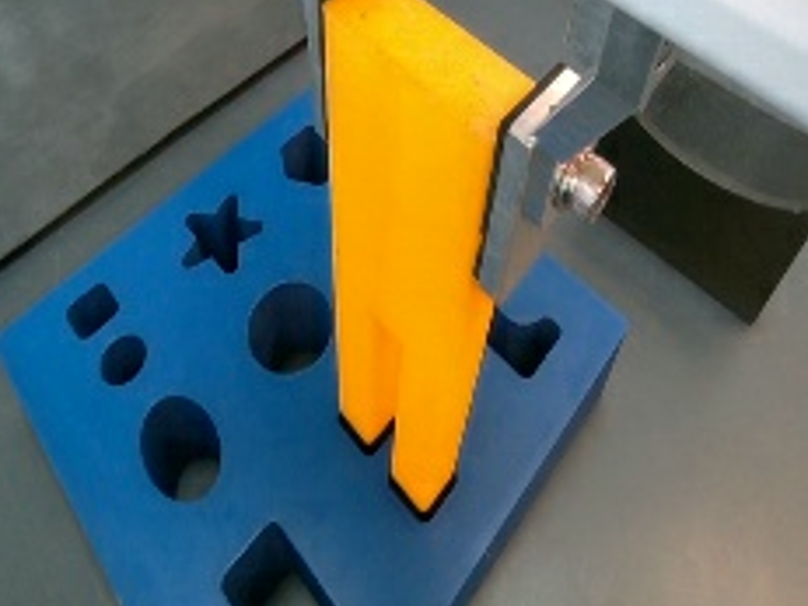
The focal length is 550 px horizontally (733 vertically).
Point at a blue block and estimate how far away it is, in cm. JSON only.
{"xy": [201, 341], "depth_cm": 27.1}
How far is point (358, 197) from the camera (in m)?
0.15
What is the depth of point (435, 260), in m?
0.14
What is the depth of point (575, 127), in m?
0.10
